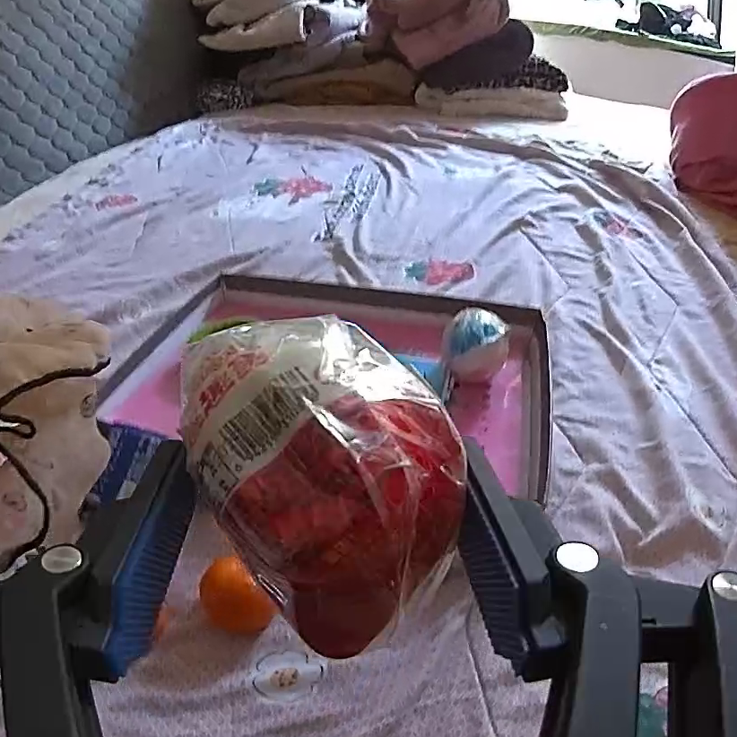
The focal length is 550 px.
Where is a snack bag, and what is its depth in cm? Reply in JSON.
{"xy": [328, 460], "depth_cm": 9.3}
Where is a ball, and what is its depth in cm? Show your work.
Position in the image: (478, 339)
Edge pixels: (475, 307), (475, 381)
Apparent size = 381 − 307 = 74 px
Physical size ≈ 5.3 cm
Depth = focal length × physical size ÷ apparent size = 550 × 5.3 ÷ 74 = 39.4 cm
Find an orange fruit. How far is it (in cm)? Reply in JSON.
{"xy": [234, 602], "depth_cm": 23.6}
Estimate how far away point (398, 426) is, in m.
0.097
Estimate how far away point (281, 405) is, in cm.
9.9
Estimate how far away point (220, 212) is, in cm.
71.6
